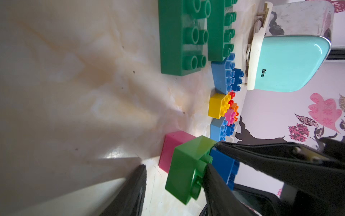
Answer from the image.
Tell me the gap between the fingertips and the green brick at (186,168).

About 0.017 m.

